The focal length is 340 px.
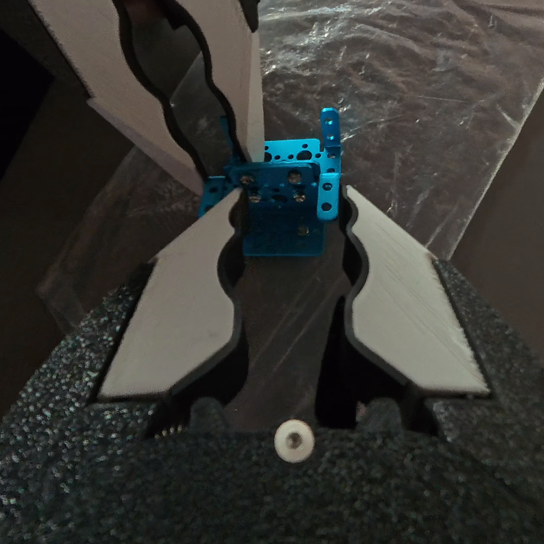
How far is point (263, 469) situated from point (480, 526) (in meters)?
0.03

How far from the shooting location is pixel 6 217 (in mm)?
201

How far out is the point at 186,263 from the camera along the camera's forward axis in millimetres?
95

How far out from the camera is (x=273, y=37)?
180 mm

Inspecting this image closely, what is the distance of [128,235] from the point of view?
187 millimetres

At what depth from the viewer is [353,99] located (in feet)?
0.56

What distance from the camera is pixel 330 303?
0.16 metres

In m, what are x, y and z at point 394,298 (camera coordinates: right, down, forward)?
(0.030, 0.005, 0.081)

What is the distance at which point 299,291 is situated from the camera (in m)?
0.17

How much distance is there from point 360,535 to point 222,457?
0.068 feet

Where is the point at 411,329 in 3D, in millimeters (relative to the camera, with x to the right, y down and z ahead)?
(31, 12, 74)

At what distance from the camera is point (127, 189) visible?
0.19 m

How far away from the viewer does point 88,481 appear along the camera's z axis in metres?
0.05

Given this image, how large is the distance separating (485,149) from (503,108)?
0.03 meters

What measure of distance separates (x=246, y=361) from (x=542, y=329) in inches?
5.60

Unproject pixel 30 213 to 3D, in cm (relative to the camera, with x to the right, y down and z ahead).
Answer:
(-13.4, -3.6, 19.9)

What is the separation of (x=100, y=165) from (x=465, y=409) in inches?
8.07
